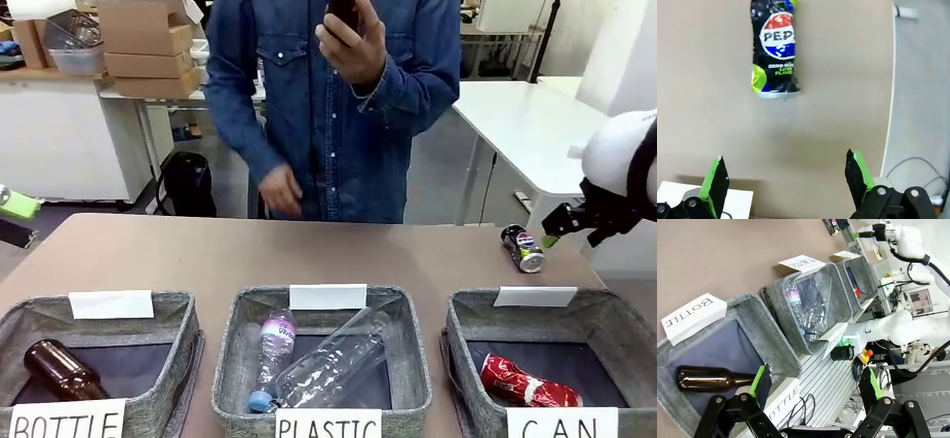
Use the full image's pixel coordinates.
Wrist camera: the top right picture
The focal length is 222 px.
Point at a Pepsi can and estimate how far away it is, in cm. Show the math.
Location: (776, 43)
Opposite edges: (752, 42), (795, 42)
Span in pixels = 795 − 752 = 43 px
Real span ≈ 4.2 cm
Depth = focal length × real span / span in pixels = 222 × 4.2 / 43 = 21.7 cm
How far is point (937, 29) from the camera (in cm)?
104.0
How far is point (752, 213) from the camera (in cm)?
27.5
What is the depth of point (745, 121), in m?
0.263
